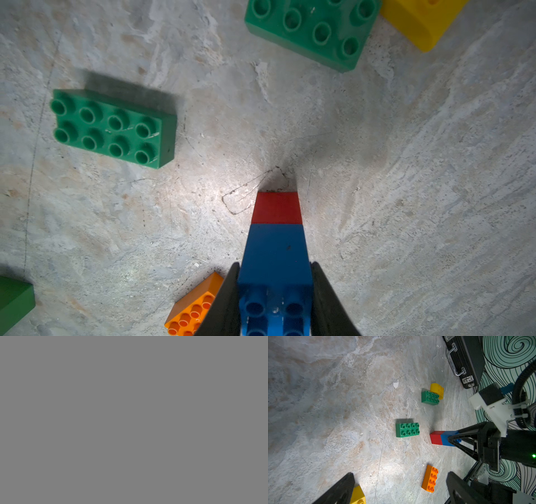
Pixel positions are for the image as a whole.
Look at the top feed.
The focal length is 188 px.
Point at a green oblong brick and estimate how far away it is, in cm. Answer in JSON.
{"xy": [114, 128], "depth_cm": 11.2}
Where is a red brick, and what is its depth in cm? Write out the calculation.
Location: (277, 207)
Endpoints: (254, 208), (300, 208)
Span in the image = 300 - 254 = 46 px
True span ~ 3.1 cm
Depth = focal length * true span / span in the image = 188 * 3.1 / 46 = 12.7 cm
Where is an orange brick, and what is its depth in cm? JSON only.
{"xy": [192, 305], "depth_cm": 16.6}
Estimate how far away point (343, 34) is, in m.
0.096
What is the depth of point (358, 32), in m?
0.095
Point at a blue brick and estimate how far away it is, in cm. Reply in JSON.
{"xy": [275, 247], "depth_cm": 9.5}
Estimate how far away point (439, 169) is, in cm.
14.0
